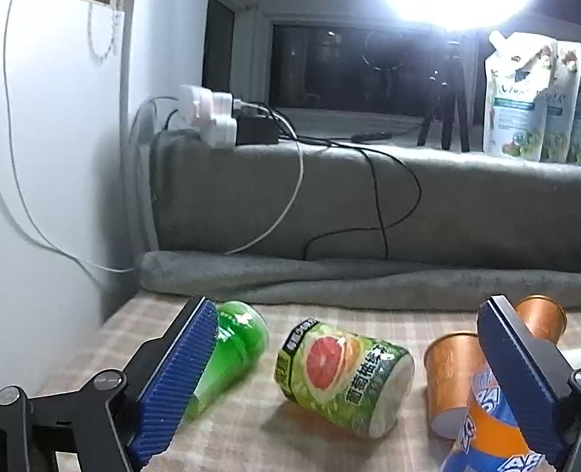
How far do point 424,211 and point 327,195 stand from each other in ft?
0.42

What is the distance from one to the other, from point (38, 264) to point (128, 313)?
0.13 m

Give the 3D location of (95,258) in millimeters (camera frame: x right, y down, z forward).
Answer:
(-268, 37, 484)

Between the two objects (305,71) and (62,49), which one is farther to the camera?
(305,71)

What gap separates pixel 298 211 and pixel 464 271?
0.23 metres

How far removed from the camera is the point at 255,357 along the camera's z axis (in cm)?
36.3

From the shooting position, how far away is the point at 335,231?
499 mm

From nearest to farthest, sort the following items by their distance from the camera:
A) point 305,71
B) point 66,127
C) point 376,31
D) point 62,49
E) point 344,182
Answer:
point 62,49, point 66,127, point 344,182, point 376,31, point 305,71

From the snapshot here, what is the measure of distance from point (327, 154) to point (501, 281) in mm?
286

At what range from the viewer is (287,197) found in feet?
1.65

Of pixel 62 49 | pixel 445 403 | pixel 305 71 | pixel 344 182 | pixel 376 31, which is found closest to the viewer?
pixel 445 403

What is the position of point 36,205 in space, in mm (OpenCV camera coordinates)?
(-281, -25, 359)

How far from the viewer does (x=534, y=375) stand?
7.1 centimetres

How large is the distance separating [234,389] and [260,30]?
108.6cm

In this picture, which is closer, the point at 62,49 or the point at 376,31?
the point at 62,49

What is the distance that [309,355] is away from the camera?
29.9 cm

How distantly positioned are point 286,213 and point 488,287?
284mm

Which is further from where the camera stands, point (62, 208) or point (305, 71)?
point (305, 71)

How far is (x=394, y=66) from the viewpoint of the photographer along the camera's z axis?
112.0cm

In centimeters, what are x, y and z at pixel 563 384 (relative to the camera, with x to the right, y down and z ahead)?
(5.8, 3.5, 6.5)

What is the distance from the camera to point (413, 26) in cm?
104.0

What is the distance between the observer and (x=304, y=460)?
268 millimetres

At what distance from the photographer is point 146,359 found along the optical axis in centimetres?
9.0
